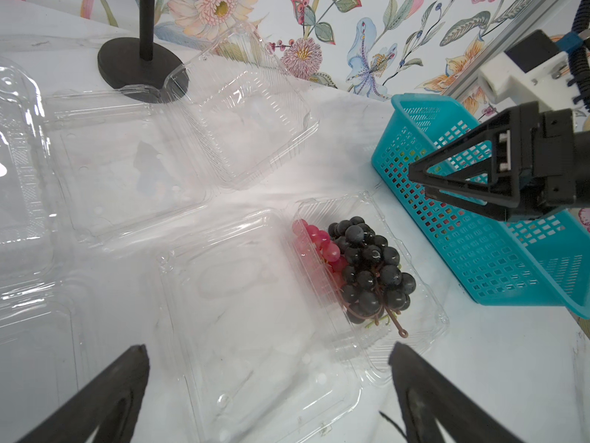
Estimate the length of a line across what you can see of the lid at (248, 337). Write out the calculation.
True span ~ 15.1 cm
Opposite edges: (179, 362), (326, 310)
Apparent span = sqrt((326 - 179)**2 + (362 - 310)**2) = 156 px
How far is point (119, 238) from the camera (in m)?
0.227
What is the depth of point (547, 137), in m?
0.174
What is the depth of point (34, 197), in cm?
21.7
